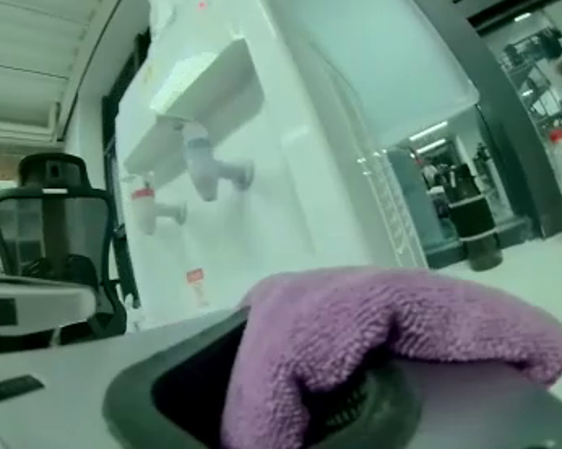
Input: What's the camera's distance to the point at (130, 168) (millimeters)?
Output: 294 mm.
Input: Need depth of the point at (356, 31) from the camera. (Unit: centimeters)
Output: 70.2 cm.
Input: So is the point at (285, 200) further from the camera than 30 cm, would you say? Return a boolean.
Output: False
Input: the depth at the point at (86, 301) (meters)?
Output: 0.161 m.
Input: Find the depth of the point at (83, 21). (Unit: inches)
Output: 53.0 in.
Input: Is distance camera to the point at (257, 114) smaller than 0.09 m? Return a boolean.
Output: False
